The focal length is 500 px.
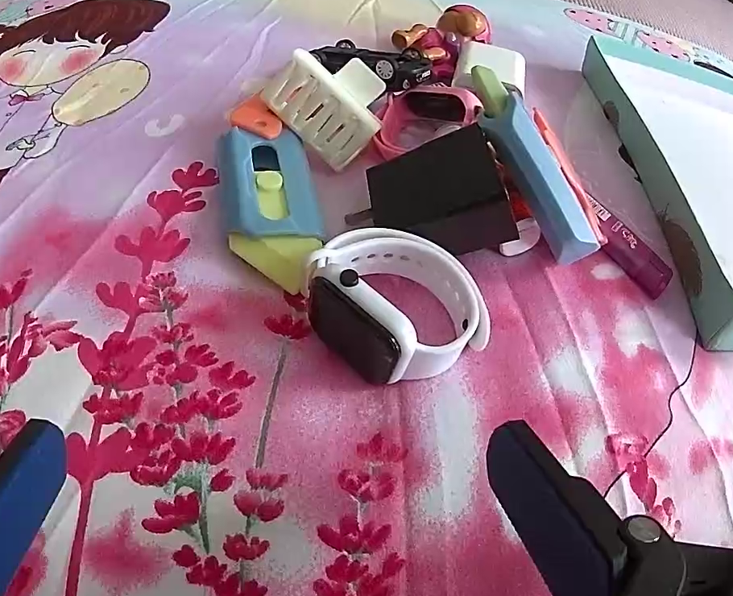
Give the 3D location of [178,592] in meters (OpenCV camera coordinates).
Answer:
(-0.047, 0.082, 0.111)

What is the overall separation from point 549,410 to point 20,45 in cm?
41.7

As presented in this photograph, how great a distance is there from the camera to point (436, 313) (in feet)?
0.59

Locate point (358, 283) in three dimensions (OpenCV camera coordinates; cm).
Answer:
(-0.2, -0.4, 14.7)

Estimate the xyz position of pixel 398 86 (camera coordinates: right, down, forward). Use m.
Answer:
(0.019, -0.104, 0.231)

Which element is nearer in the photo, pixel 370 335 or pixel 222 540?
pixel 222 540

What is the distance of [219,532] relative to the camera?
0.404ft

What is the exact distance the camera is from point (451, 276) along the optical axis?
0.17 meters

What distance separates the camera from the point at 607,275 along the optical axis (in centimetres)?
20.3

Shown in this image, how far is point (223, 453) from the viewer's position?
137 mm

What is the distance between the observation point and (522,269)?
199 mm

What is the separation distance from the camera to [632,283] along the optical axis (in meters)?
0.20

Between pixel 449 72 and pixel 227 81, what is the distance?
0.431ft

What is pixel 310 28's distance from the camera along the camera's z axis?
0.31 meters

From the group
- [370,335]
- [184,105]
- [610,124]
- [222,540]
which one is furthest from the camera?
[610,124]

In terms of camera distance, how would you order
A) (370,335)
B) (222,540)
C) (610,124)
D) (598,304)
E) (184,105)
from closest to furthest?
(222,540), (370,335), (598,304), (184,105), (610,124)

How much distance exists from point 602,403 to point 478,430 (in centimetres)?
5.1

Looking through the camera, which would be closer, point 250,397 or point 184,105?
point 250,397

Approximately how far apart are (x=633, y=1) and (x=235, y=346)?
0.67 m

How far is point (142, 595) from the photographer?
108 millimetres

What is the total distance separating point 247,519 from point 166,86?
24.3 centimetres

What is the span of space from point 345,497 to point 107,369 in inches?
3.44
